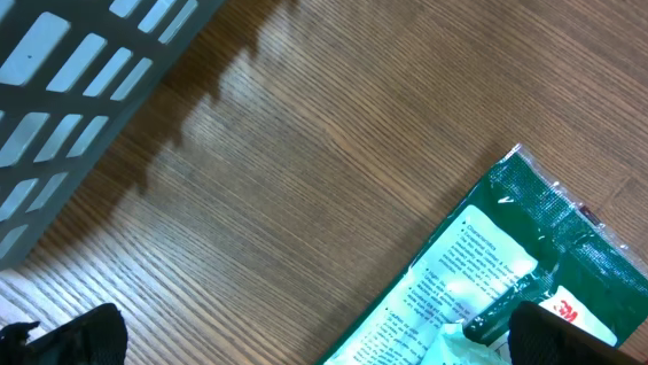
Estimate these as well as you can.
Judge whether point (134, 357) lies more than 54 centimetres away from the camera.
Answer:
no
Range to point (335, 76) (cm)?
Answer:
23.1 centimetres
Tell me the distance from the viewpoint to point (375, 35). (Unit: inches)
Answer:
9.0 inches
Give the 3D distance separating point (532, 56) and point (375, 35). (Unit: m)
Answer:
0.096 metres
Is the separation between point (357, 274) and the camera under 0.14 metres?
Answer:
no
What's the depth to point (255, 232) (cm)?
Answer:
23.7 centimetres
